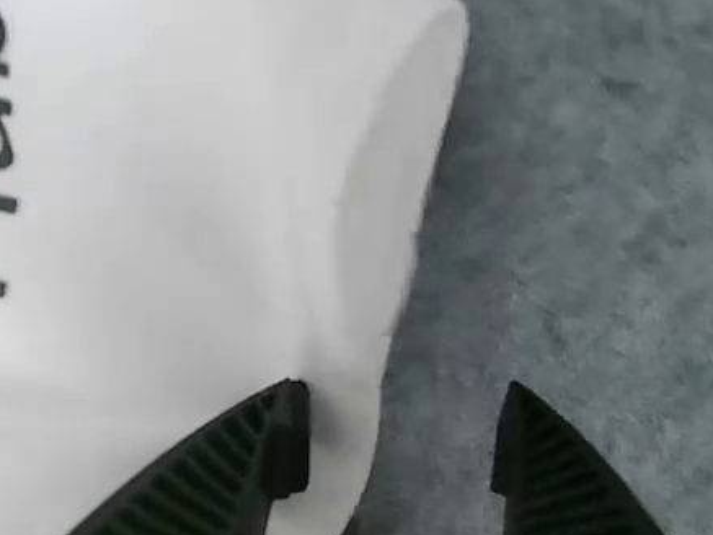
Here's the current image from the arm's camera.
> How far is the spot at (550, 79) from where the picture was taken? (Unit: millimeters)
roughly 190 millimeters
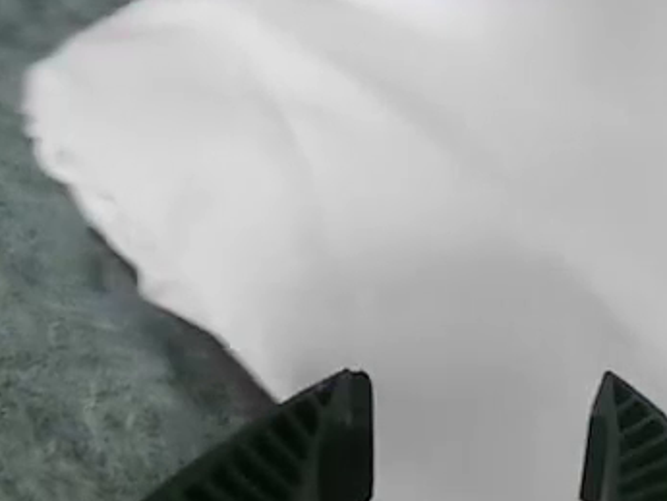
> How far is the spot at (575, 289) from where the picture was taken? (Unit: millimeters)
roughly 150 millimeters
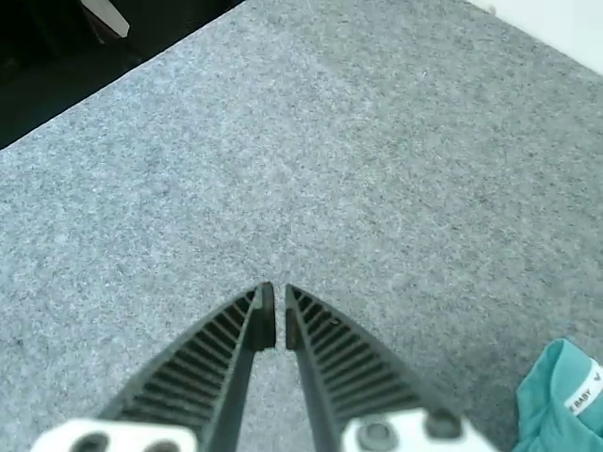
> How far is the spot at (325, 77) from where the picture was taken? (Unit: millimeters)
roughly 398 millimeters
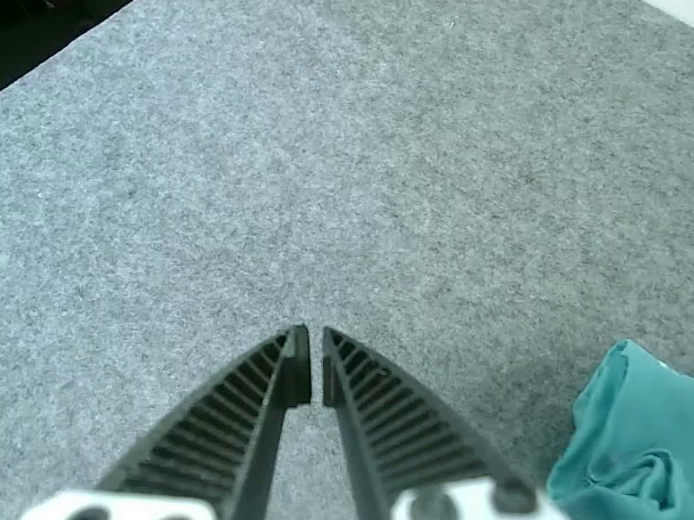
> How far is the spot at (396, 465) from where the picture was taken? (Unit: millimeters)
roughly 85 millimeters
